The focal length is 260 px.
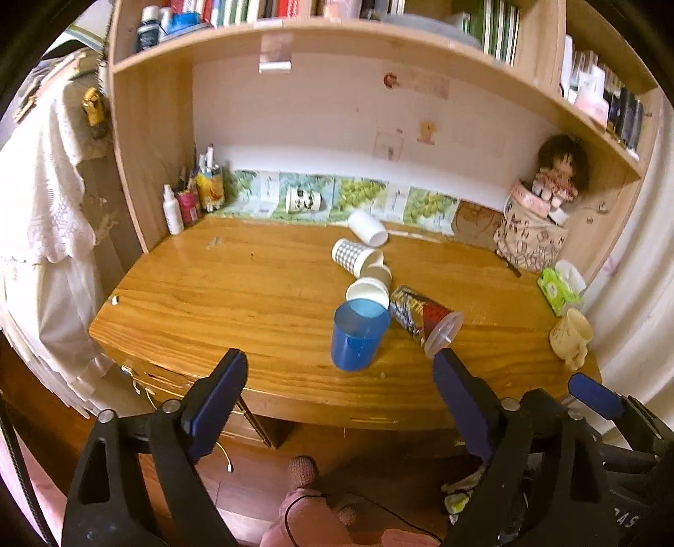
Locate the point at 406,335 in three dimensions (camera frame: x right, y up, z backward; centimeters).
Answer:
(11.7, -9.1, -42.1)

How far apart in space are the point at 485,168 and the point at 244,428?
95.9 cm

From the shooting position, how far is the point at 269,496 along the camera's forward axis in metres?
0.683

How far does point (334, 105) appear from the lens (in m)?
0.529

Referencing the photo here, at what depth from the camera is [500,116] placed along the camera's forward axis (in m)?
0.476

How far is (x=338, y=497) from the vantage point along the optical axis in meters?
0.708

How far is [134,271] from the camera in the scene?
0.458 meters

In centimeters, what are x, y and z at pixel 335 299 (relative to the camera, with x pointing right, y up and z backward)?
(-0.2, -3.3, -46.5)

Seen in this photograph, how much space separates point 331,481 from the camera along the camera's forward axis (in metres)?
0.757

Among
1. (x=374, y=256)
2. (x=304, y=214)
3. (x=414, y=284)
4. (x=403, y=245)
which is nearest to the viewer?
(x=374, y=256)

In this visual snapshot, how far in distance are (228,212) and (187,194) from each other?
139 millimetres

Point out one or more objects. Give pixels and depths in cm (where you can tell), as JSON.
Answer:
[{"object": "cream mug", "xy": [571, 336]}, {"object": "patterned bag", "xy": [533, 235], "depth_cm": 54.7}, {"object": "checked cup", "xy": [354, 256], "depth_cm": 47.6}, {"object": "blue plastic cup", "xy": [358, 334], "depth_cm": 30.1}, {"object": "white cup", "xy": [367, 228], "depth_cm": 57.2}, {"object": "wooden desk", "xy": [252, 294], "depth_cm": 45.2}]

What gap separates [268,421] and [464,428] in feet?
2.263

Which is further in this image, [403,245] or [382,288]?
[403,245]

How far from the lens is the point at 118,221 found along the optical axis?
43.6cm

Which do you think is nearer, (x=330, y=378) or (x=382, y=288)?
(x=330, y=378)

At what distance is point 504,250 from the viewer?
0.643 metres

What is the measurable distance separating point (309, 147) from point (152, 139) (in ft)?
1.328
